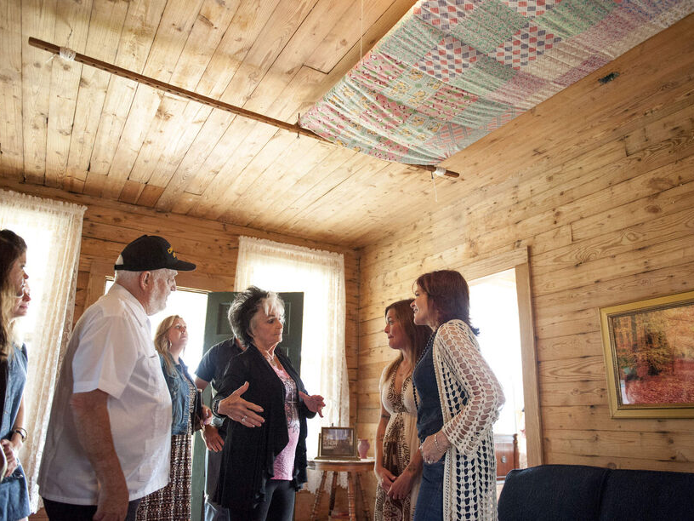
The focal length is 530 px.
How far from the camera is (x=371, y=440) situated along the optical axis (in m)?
5.09

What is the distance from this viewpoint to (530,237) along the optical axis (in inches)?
147

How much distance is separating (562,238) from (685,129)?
95 centimetres

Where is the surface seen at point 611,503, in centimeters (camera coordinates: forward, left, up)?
(247, -126, -115)

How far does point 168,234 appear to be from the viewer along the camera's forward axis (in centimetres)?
493

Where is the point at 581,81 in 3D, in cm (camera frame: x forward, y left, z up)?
(290, -131, 100)

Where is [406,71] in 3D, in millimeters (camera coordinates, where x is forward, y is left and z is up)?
(2247, -257, 807)

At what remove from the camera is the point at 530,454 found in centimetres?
338

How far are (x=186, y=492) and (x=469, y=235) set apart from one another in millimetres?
2882

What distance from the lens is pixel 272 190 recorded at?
4.48 m

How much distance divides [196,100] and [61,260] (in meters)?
2.20

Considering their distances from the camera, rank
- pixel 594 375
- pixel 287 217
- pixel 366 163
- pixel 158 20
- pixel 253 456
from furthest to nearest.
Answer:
pixel 287 217, pixel 366 163, pixel 594 375, pixel 158 20, pixel 253 456

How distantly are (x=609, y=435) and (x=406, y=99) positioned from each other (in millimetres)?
2196

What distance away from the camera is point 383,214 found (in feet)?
16.3

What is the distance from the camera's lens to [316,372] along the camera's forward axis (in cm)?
521

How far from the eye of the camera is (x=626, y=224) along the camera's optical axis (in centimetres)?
311

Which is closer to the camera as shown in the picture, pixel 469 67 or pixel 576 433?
pixel 469 67

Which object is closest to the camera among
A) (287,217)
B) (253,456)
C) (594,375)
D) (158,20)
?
(253,456)

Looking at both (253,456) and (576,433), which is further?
(576,433)

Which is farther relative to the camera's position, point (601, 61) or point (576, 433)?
point (576, 433)

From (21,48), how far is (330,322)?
3495mm

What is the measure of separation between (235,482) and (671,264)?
8.16ft

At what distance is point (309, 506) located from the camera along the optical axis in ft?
15.8
